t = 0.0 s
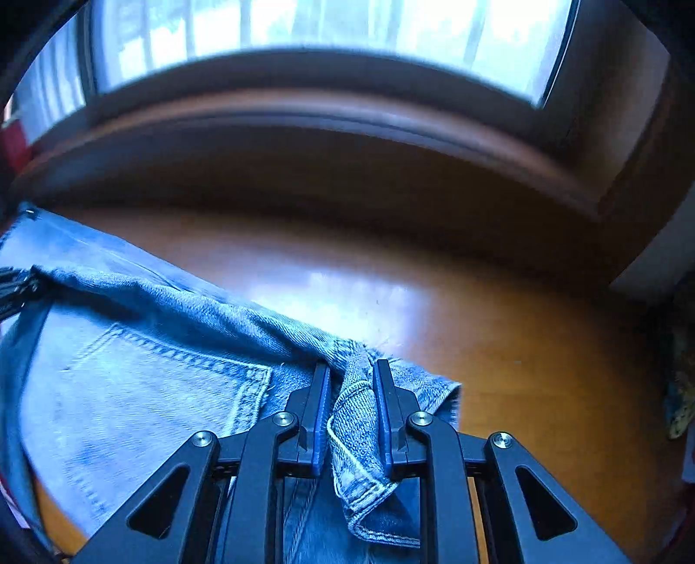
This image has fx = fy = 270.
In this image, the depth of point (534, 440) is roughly 16cm.
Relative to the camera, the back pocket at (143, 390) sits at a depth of 12cm.
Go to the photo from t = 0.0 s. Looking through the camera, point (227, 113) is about 20cm away.
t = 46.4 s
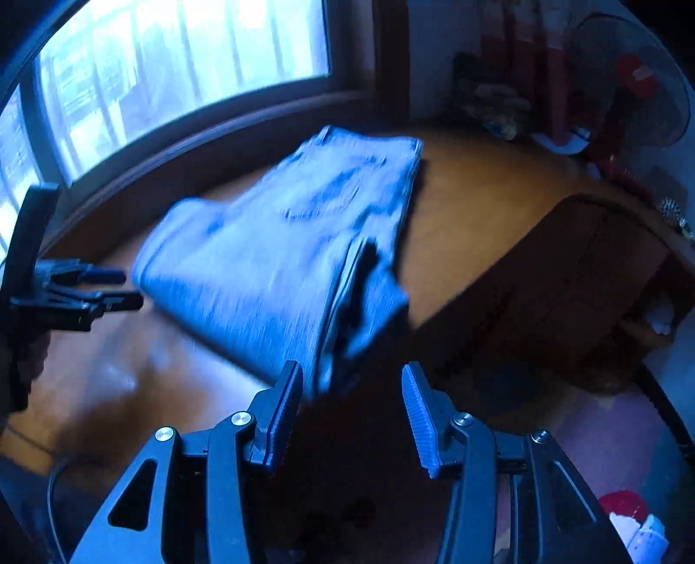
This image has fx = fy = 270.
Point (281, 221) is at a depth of 25cm.
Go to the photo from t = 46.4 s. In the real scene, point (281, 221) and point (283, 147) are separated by 29cm, point to point.
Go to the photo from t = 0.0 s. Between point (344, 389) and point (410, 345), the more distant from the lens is point (410, 345).
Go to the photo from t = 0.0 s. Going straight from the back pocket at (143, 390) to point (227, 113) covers 25cm.
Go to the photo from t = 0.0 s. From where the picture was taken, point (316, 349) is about 11cm away.
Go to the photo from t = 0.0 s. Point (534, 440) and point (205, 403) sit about 24cm from each other.
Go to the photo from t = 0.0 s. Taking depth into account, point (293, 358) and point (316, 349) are 2cm apart.
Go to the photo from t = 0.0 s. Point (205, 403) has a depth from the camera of 12cm.
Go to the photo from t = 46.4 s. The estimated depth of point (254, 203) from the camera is 29cm.
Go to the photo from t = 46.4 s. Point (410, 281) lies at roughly 22cm from the camera.
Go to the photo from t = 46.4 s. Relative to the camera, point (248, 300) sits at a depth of 18cm.
